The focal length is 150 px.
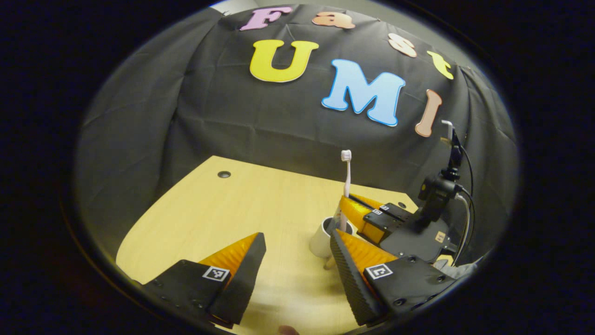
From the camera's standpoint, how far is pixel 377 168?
2.509 feet

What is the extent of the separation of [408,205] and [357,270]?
0.922 meters

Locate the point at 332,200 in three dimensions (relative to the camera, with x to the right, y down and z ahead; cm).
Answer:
(15.1, 14.1, 62.2)

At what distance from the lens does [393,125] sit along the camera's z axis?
2.120ft

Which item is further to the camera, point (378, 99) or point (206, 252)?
point (378, 99)

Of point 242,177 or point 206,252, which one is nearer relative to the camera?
point 206,252

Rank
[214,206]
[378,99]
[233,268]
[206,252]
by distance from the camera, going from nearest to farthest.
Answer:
[233,268], [206,252], [214,206], [378,99]

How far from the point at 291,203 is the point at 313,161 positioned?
32.1 centimetres

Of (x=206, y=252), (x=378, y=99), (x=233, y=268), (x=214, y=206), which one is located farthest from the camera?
(x=378, y=99)

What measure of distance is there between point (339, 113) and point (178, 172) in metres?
1.156

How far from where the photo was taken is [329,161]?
76.9 cm

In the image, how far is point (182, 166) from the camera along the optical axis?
0.831 metres

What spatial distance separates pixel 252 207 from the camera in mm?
473

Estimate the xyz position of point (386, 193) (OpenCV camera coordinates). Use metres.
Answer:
(0.544, 0.154, 0.787)

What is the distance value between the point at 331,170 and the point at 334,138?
0.654ft

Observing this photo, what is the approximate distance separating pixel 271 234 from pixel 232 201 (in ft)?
0.629

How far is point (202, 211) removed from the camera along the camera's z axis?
0.382 meters

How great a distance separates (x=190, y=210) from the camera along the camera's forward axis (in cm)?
36.7

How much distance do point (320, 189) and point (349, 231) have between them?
1.227 feet

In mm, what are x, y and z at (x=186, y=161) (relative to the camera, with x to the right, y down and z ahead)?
(-760, -80, 810)

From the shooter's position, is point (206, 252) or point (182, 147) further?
point (182, 147)

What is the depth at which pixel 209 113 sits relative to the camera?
26.23 inches

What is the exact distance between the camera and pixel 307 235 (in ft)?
1.358
